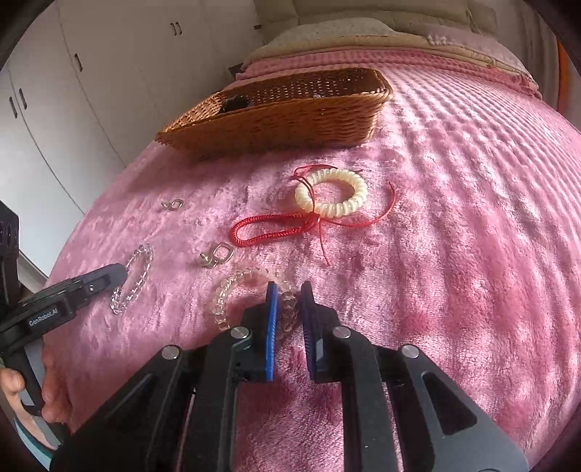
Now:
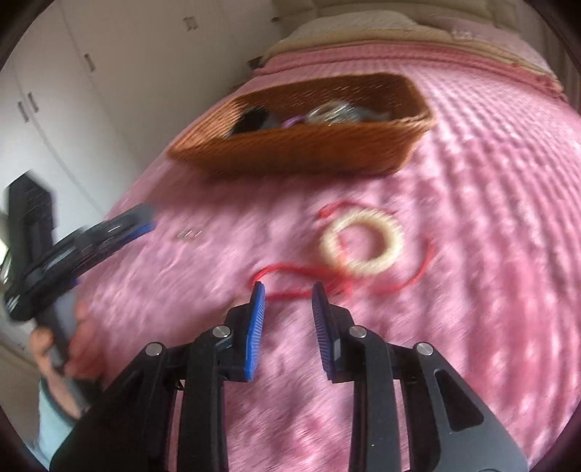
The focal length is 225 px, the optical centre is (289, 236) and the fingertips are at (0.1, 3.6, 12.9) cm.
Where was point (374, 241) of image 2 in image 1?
[343, 192]
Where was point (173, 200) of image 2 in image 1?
[157, 182]
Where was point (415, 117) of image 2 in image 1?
[376, 91]
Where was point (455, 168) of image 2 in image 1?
[417, 140]
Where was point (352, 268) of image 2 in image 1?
[322, 209]
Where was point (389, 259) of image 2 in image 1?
[357, 204]
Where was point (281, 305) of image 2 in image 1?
[259, 247]
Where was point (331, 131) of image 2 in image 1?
[302, 103]
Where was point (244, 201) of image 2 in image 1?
[225, 174]
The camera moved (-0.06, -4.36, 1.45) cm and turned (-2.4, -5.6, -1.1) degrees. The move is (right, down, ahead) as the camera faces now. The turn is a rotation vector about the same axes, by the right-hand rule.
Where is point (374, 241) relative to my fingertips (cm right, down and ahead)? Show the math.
In image 1: (343, 192)
Lens distortion: small
With the camera's turn undone = (343, 192) rotated by (2.4, 5.6, 1.1) degrees = (368, 182)
Disparity in y = 182 − 241 = -59 px
Pixels from centre = 182 − 236 = -54 px
Depth = (focal length × move down − pixels from centre × move ahead) / disparity = (225 × (-4.36) − (-54) × 1.45) / (-59) = (-981 − (-78.3)) / (-59) = -902.7 / (-59) = 15.3 cm
Right of the camera ≈ 6.1 cm
Down from the camera ≈ 0.3 cm
From the fingertips = (right, down, depth) − fingertips = (6.1, 0.3, 15.3) − (0.1, 3.6, 12.9) = (6.0, -3.3, 2.4) cm
Would closing now pinch that exact spot? no
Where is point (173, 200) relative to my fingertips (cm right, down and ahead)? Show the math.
In image 1: (157, 182)
Lens distortion: too large to triangulate
Estimated depth ≈ 27.3 cm
Right of the camera ≈ -15.8 cm
Down from the camera ≈ -4.9 cm
From the fingertips = (right, down, depth) − fingertips = (-15.8, -4.9, 27.3) − (0.1, 3.6, 12.9) = (-15.9, -8.5, 14.4) cm
Would closing now pinch that exact spot? no
